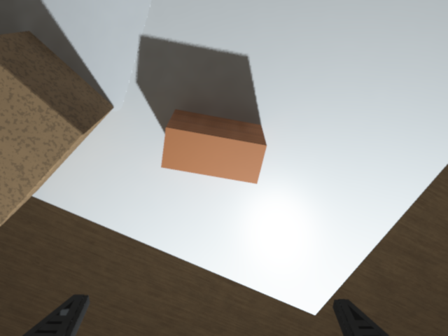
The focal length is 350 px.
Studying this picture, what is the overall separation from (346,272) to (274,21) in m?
0.293

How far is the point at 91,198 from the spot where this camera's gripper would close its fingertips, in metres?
0.282

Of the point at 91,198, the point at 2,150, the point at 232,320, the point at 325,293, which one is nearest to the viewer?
the point at 2,150

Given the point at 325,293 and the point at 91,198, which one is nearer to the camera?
the point at 91,198

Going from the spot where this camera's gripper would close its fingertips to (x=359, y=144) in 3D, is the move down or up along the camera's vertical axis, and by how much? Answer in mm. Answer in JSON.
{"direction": "up", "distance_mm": 74}

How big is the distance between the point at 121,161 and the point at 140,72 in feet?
0.310

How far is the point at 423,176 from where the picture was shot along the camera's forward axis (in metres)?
0.365

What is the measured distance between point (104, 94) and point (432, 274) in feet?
5.513

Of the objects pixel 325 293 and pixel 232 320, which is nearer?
pixel 325 293

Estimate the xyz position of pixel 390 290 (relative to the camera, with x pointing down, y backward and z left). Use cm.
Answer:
(54.9, -158.9, -75.0)

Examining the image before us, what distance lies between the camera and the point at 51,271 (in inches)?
61.94

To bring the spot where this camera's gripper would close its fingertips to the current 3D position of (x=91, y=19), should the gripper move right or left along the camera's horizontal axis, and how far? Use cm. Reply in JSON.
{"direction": "left", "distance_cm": 11.0}

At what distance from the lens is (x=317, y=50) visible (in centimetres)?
31.4

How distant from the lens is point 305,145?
35.3cm

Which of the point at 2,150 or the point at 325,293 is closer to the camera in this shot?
the point at 2,150

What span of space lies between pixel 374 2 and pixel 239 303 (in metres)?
1.542

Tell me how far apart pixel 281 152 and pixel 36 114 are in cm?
21.9

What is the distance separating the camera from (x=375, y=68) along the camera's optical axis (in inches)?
12.60

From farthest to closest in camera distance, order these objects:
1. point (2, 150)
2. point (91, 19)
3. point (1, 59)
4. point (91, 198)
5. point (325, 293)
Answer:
1. point (325, 293)
2. point (91, 198)
3. point (91, 19)
4. point (2, 150)
5. point (1, 59)

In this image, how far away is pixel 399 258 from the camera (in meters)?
1.514

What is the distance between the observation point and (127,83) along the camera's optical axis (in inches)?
12.94

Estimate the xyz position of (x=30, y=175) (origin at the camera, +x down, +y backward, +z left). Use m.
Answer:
(0.006, -0.282, 0.155)

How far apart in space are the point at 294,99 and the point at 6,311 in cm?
188.8

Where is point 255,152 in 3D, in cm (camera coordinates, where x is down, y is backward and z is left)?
(-1.3, -29.7, -2.6)

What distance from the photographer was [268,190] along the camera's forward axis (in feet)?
1.227

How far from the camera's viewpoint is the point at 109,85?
0.330m

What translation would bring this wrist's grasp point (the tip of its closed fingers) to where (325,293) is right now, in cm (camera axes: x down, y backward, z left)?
(10.2, -29.7, -12.8)
